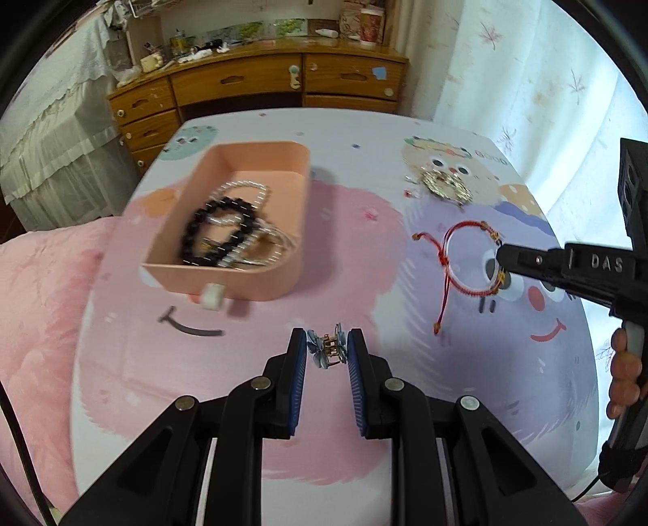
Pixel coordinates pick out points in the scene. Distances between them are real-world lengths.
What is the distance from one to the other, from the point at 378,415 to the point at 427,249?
21.0cm

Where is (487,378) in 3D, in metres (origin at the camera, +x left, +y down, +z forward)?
(-0.151, 0.095, 0.177)

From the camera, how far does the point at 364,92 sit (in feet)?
2.255

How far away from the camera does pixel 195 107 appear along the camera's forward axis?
2.305 ft

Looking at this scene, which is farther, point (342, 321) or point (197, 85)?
point (197, 85)

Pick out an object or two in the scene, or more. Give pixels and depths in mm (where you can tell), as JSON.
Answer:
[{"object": "small blue hair clip", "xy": [326, 352], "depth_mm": 125}, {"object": "wooden dresser", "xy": [284, 81], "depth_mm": 649}, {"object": "gold pearl hair comb", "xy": [446, 186], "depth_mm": 297}, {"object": "black bead bracelet", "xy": [211, 235]}, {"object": "pink box", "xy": [239, 279], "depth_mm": 178}, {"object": "pink bedcover", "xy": [37, 291]}]

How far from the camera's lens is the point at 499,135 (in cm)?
38.0

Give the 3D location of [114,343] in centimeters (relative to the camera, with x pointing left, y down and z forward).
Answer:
(21.0, 6.9, 17.8)

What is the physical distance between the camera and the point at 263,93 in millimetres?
691

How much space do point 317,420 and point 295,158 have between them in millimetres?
269

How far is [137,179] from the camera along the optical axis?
0.969 m

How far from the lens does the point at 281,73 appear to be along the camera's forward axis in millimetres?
622

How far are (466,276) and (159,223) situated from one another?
353 mm

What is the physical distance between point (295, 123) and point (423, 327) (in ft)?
1.212

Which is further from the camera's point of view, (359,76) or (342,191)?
(359,76)

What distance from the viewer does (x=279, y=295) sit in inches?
8.18

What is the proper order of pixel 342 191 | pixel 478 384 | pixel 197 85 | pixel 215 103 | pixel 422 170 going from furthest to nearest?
pixel 215 103 → pixel 197 85 → pixel 422 170 → pixel 342 191 → pixel 478 384

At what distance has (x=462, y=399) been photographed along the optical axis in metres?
0.066
